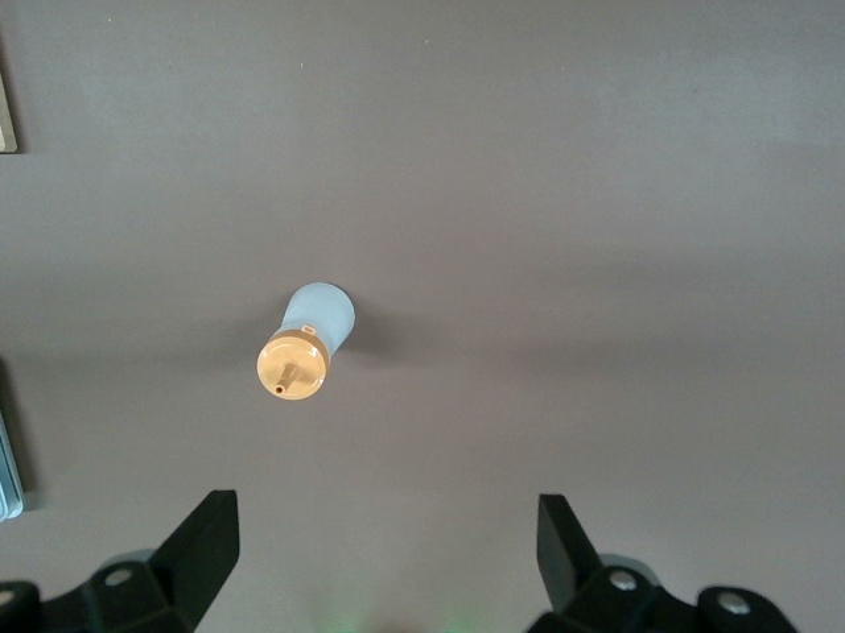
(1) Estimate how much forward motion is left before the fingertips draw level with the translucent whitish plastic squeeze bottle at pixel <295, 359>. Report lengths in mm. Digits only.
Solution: 230
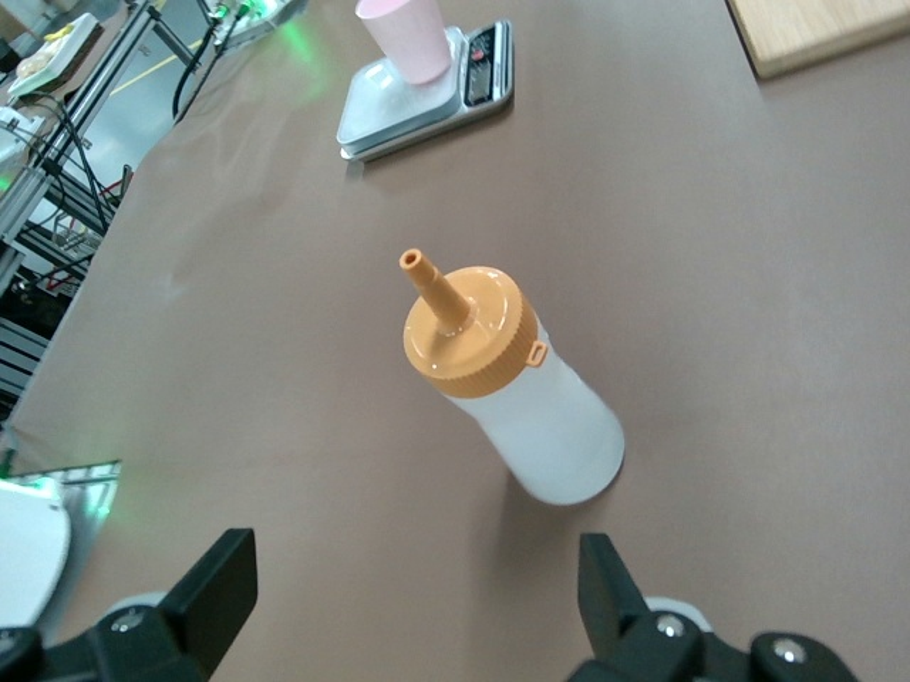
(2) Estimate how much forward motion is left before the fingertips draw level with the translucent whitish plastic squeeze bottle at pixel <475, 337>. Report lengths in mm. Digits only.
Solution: 53
